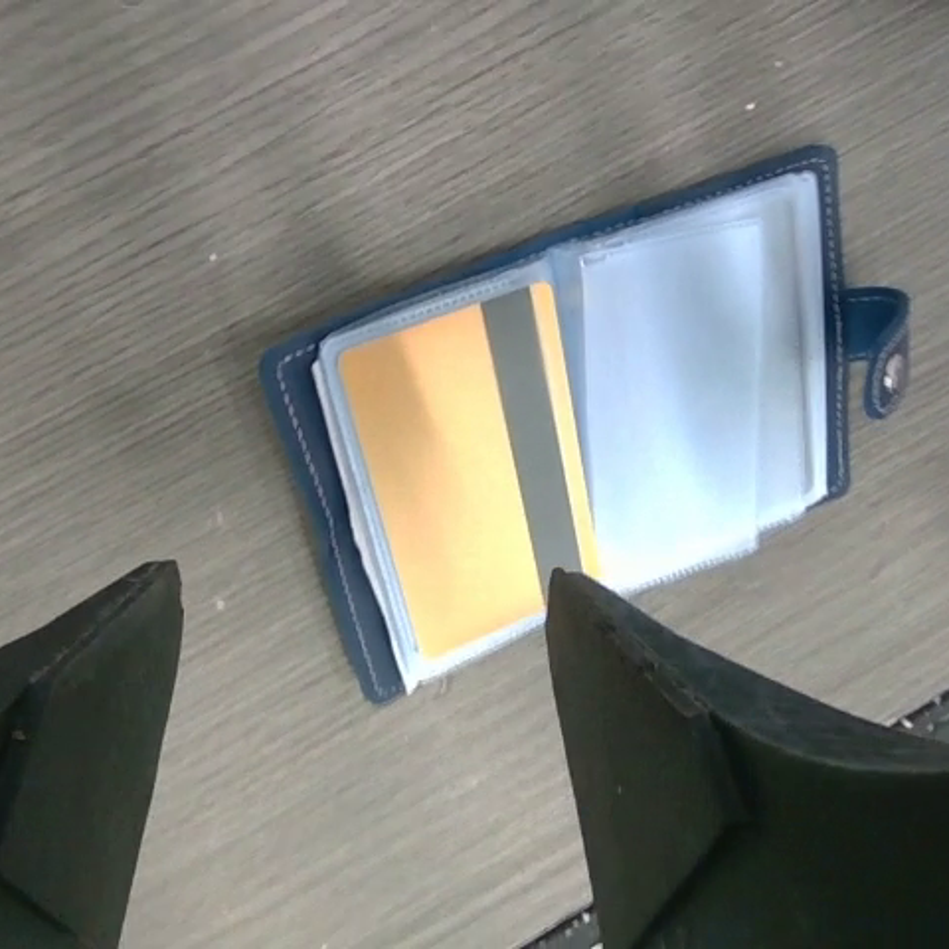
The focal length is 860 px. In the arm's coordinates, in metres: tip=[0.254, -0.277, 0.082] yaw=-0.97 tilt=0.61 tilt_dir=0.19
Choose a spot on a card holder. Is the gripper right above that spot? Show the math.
Card holder: at (740, 430)
Where the gripper would land: (294, 482)
Gap right in the image: about 0.122 m
Gap up in the image: about 0.005 m
Image right, in the arm's axes = (cos(yaw), sin(yaw)) = (cos(-0.97), sin(-0.97)) = (0.565, -0.825)
Image up, in the arm's axes = (-sin(yaw), cos(yaw)) = (0.825, 0.565)
Move = gap right * image right + gap up * image up = 0.122 * (0.565, -0.825) + 0.005 * (0.825, 0.565) = (0.073, -0.098) m
Goal = tip + move = (0.254, -0.277) + (0.073, -0.098) = (0.327, -0.375) m
Length of the move = sqrt(0.073^2 + (-0.098)^2) = 0.122 m
Lined up (within 0.02 m)? 0.122 >= 0.02, so no
